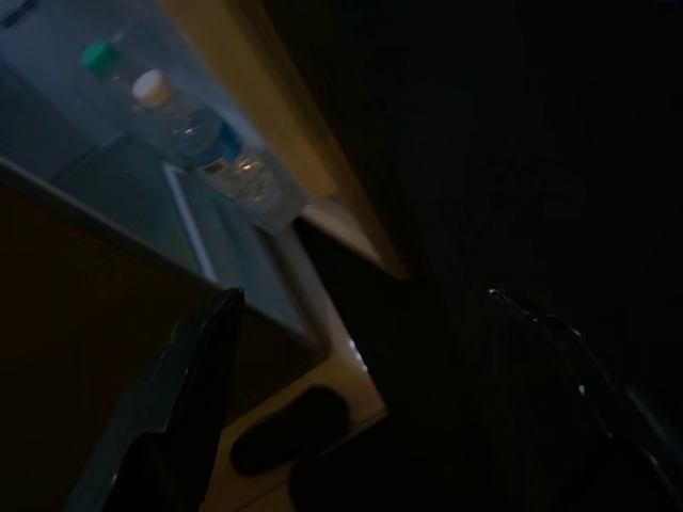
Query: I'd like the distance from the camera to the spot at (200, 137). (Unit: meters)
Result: 0.382 m
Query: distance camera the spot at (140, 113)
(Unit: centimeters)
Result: 36.2 cm
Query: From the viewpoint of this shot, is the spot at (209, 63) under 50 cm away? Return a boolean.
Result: true
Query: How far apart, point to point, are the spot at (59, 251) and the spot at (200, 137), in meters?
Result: 0.156 m
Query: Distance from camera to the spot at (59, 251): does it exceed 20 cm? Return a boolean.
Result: true
